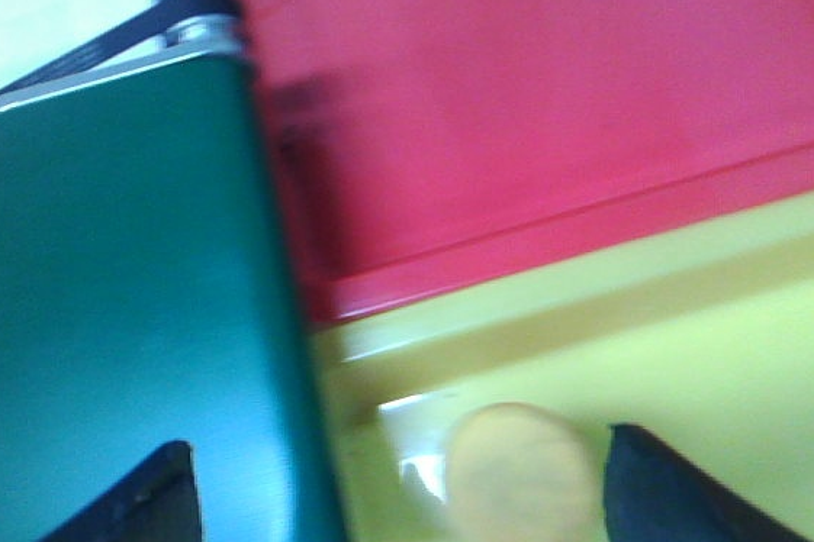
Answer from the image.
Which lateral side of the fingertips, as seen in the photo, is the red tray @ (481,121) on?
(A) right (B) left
A
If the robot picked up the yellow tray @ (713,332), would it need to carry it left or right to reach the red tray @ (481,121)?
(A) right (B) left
B
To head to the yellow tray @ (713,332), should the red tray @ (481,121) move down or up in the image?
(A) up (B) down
B
